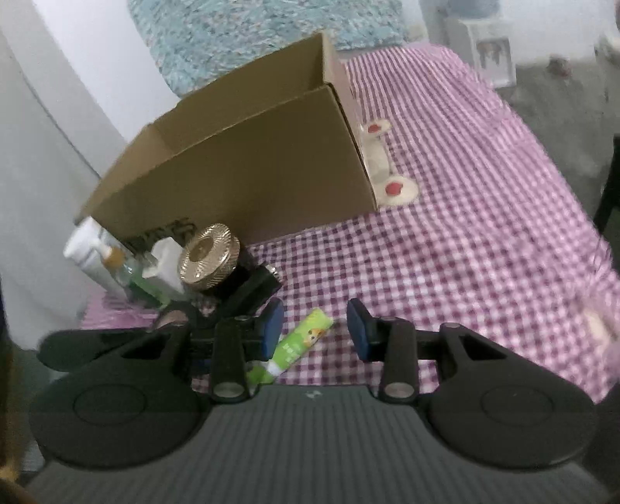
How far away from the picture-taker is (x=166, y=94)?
4.047 feet

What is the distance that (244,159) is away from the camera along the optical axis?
188 mm

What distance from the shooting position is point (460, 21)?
2.956 ft

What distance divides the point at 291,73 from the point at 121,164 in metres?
0.259

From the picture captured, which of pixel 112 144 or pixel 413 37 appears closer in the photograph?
pixel 112 144

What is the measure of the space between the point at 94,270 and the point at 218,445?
10.61 inches

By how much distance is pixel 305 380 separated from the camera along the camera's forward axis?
0.160 meters

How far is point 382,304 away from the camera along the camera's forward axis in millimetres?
175

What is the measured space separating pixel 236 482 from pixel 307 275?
18.1 cm

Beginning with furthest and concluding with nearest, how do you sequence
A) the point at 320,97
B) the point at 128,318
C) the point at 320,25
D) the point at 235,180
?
the point at 320,25 → the point at 128,318 → the point at 235,180 → the point at 320,97

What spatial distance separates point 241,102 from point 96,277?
11.60 inches

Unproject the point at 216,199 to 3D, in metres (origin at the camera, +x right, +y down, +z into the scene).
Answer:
(-0.077, -0.032, 0.216)

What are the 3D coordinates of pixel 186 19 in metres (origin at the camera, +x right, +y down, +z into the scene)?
(-0.644, -1.111, 1.030)

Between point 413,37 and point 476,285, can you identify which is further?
point 413,37

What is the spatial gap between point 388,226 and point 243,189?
111 millimetres

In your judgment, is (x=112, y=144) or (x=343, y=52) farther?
(x=343, y=52)

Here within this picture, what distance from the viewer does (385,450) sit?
0.133 feet

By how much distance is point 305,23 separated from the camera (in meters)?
1.105

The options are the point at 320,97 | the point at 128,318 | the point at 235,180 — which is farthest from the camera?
the point at 128,318

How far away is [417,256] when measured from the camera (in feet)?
0.608

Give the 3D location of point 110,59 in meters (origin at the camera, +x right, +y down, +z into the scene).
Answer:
(-0.902, -0.802, 0.842)

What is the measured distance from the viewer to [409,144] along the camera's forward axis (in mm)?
267
